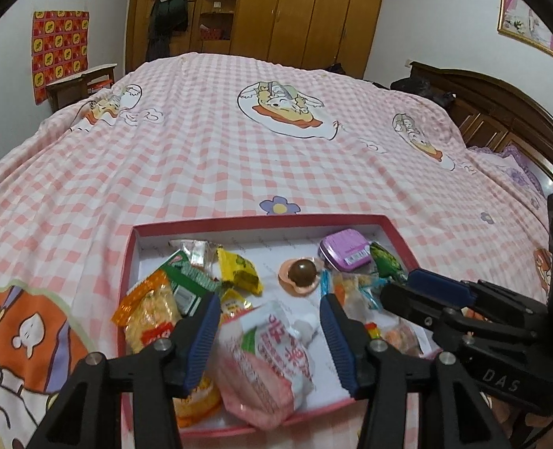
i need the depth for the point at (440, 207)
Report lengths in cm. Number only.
40.8
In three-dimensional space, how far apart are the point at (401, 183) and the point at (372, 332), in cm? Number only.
30.5
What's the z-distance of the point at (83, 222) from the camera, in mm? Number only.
211
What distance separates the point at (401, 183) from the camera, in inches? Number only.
15.6
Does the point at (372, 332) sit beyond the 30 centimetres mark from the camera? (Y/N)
N
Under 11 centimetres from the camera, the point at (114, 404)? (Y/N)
Y
